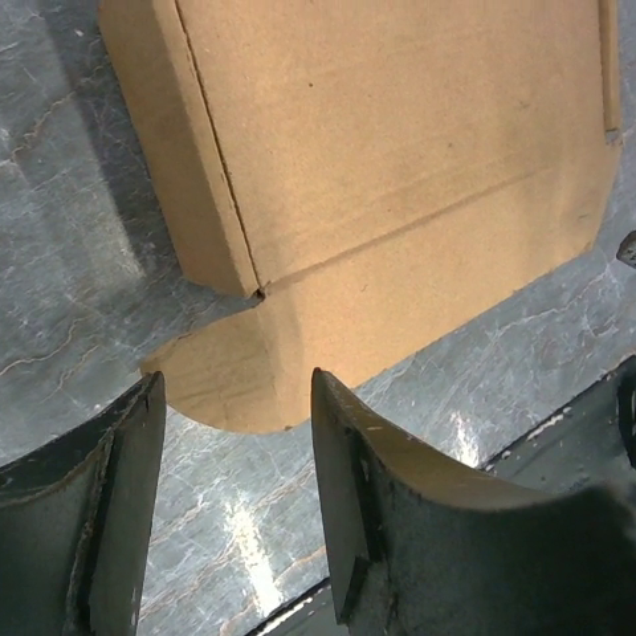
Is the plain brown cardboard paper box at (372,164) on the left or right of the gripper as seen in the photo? Right
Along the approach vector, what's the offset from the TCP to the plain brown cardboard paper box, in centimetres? 6cm
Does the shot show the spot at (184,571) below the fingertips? Yes
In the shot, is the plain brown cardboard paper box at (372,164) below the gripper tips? No
